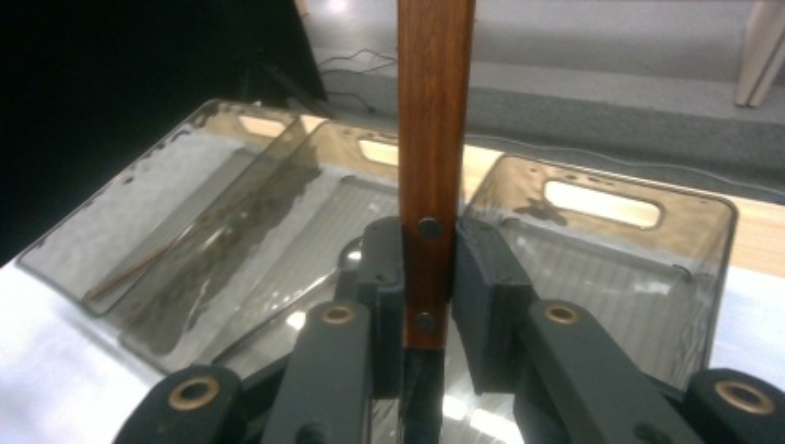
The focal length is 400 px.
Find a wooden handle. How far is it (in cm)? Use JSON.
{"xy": [434, 21], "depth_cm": 7.1}
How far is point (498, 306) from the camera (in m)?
0.070
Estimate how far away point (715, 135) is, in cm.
124.6
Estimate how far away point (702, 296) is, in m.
0.240
